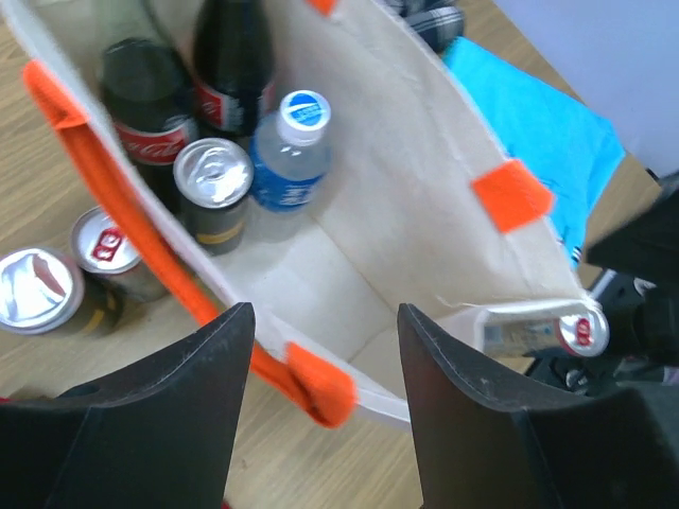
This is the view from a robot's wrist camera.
Is the beverage @ (231, 48) to the gripper's left or to its right?
left

Is the gripper lined up with the Pocari Sweat bottle @ (289, 147) to within 2 cm? Reply YES or NO.
NO

Determine the axial distance between the fingertips and the Pocari Sweat bottle @ (289, 147). [cm] Number only.
16.3

Compared with the jaws, is the silver can @ (104, 253) on the left or the right?
left

Sideways move to line up with the orange strap @ (310, 381), please. [cm] Number only. Use signs: + is right.
-0.8

Robot self-check: advance 35 cm in gripper direction; still short of the dark can @ (213, 169)? Reply YES or NO.
NO

